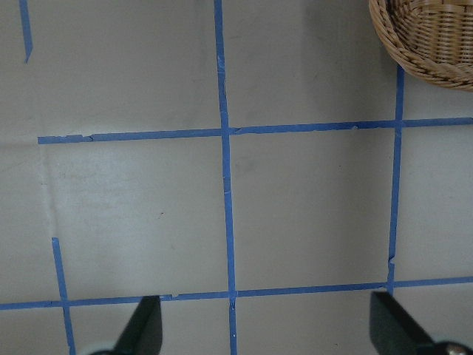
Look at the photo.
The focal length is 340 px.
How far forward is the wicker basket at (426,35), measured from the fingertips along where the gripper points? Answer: 29.3 centimetres
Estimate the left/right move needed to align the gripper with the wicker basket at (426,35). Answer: 22.7 centimetres right
